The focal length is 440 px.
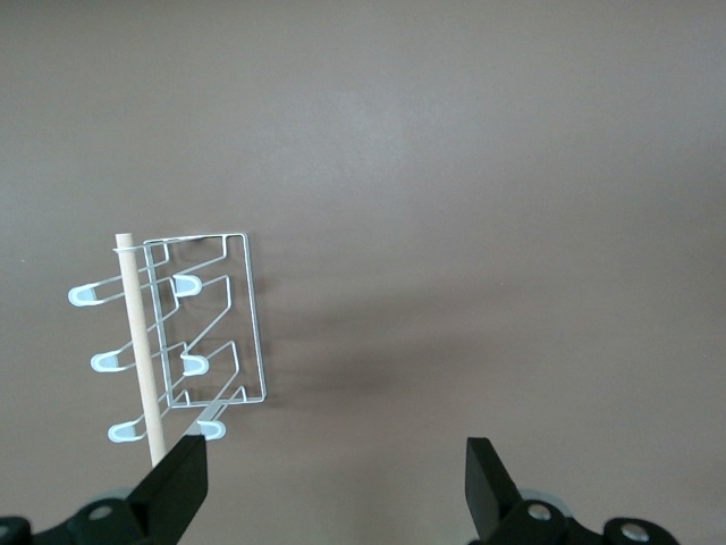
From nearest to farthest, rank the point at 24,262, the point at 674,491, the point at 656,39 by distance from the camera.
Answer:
the point at 656,39
the point at 24,262
the point at 674,491

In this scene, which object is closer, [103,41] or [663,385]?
[103,41]

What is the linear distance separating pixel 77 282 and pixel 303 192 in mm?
325

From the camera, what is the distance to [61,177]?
0.56 m

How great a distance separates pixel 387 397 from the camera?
597 mm

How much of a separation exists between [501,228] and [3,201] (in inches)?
25.17

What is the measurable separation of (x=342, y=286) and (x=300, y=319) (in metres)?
0.07

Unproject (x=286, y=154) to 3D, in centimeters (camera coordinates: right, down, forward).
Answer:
(-10.0, -15.2, 54.6)

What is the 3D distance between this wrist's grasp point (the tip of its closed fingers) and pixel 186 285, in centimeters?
30.6

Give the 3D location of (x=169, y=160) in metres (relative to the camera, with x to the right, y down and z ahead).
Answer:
(-0.248, -0.147, 0.550)

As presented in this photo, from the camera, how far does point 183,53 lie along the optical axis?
1.733ft

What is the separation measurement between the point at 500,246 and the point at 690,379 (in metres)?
0.32

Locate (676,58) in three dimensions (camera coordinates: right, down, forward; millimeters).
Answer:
(369, -260, 519)

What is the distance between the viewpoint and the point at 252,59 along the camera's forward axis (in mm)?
528

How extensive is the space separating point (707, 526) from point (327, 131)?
0.76 metres

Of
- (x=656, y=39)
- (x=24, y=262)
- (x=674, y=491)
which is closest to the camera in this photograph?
(x=656, y=39)

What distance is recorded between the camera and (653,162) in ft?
1.77

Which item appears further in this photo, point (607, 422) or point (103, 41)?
point (607, 422)

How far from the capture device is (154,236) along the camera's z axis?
0.57 metres

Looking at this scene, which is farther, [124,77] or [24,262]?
[24,262]

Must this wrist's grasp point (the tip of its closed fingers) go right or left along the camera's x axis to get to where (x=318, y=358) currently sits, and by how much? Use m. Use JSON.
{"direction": "left", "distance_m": 0.054}

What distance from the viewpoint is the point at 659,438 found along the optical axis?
600 millimetres

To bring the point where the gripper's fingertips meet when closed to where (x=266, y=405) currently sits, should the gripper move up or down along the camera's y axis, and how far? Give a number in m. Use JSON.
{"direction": "down", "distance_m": 0.114}

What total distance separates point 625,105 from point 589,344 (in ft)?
0.99

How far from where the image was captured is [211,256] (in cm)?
56.8

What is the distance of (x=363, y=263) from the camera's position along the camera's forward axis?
0.57m

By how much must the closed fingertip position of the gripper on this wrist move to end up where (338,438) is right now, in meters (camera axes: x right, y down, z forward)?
(-0.028, 0.161, 0.444)
